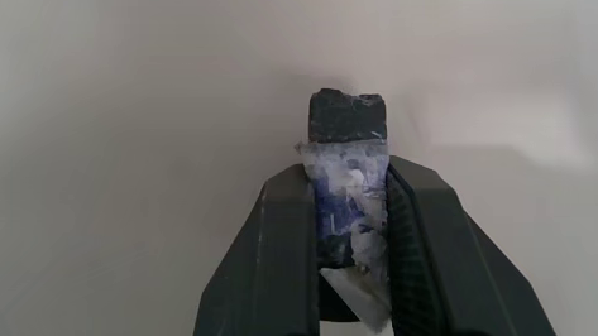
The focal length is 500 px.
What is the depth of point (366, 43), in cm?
12.6
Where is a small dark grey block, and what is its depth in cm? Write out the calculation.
Location: (348, 116)
Edge pixels: (309, 115), (386, 115)
Span in the image = 386 - 309 = 77 px
Actual span ≈ 1.4 cm
Depth = focal length · actual span / span in the image = 500 · 1.4 / 77 = 9.1 cm
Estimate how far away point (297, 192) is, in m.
0.079
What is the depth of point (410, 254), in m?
0.071
